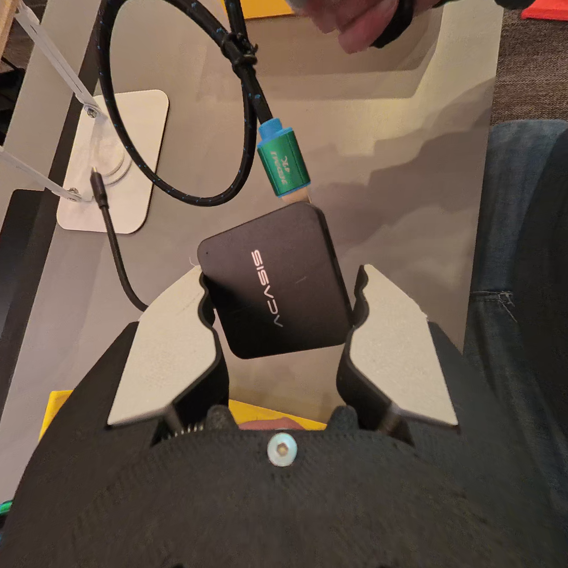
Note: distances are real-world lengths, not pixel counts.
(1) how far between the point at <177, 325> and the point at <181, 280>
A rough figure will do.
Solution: 3 cm
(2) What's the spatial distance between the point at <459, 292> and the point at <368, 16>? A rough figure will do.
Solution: 24 cm
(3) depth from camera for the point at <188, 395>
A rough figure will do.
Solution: 6 cm
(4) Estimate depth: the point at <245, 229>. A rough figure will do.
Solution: 10 cm
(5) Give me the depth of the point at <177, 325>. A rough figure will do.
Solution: 8 cm
